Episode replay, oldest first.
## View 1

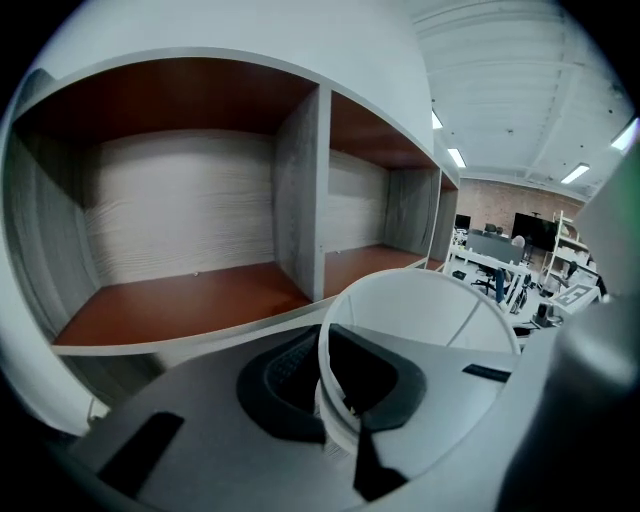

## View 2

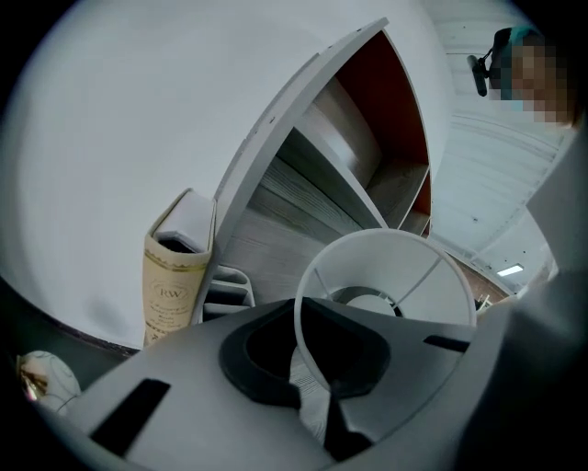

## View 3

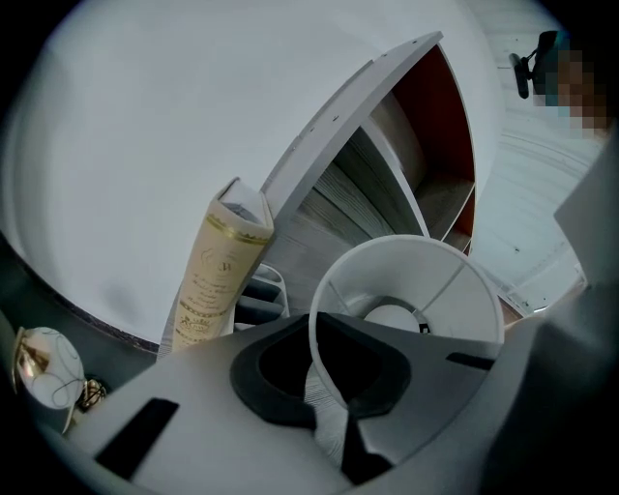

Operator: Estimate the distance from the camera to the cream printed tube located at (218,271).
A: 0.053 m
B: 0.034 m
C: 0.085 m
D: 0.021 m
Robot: C
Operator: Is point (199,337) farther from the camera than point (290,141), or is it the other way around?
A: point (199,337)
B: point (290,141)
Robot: B
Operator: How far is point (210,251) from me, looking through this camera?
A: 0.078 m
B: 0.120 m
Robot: A
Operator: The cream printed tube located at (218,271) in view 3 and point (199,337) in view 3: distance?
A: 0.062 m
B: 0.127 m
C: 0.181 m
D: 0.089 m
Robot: D
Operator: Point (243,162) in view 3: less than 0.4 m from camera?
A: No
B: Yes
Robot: B
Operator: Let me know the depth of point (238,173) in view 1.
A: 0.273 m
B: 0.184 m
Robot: B
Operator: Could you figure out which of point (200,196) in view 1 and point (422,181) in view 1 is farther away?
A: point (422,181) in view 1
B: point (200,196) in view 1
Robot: A
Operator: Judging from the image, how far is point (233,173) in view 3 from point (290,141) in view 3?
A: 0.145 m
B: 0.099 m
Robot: B
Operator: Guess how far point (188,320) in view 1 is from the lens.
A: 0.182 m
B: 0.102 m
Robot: B
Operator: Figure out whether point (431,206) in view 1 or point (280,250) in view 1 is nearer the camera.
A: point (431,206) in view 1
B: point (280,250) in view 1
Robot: B
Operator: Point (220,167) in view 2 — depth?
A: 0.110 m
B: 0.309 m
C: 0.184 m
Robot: C
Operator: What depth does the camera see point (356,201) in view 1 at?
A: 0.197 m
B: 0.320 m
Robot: B
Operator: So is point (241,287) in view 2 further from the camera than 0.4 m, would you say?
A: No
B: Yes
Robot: A
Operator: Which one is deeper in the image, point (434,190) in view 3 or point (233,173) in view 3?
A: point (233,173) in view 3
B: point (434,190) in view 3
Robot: B
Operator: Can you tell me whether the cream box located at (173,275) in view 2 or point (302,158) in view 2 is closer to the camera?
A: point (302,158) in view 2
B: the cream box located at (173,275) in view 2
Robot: B
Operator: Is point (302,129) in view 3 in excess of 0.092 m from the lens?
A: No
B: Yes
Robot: B
